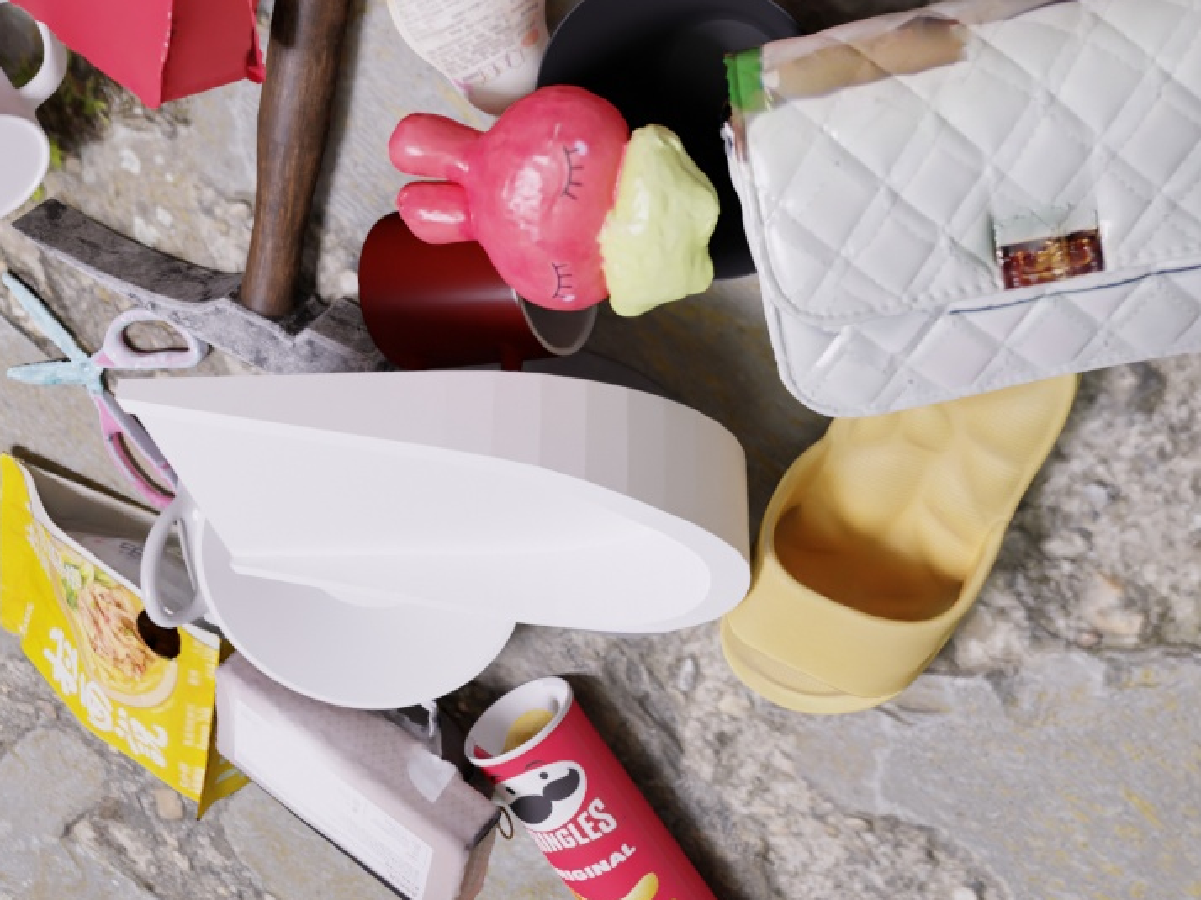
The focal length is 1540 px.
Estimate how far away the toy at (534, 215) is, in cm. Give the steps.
Edge pixels: (396, 204), (719, 204)
True span ≈ 12.5 cm
Span in pixels = 719 − 396 = 323 px
Distance from the camera = focal length × true span / span in pixels = 1540 × 12.5 / 323 = 59.6 cm
